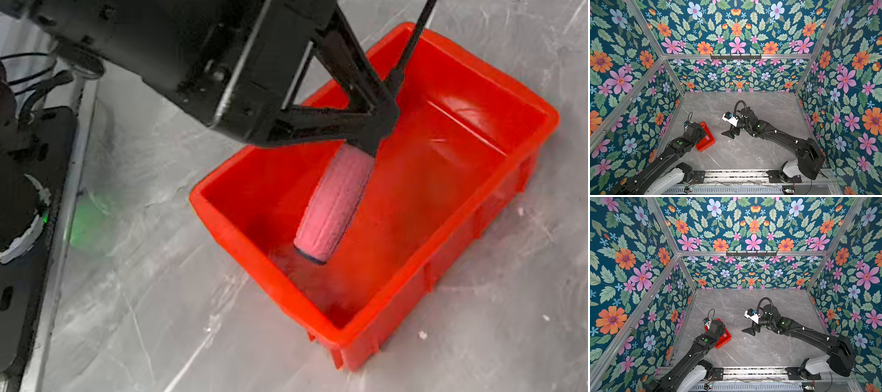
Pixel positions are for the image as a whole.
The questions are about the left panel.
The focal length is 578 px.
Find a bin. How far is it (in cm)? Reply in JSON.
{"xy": [489, 186], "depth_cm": 32.8}
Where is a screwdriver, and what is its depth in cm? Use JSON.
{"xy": [334, 197], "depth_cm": 28.2}
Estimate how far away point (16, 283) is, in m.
0.359
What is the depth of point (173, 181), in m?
0.414
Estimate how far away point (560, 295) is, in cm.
34.5
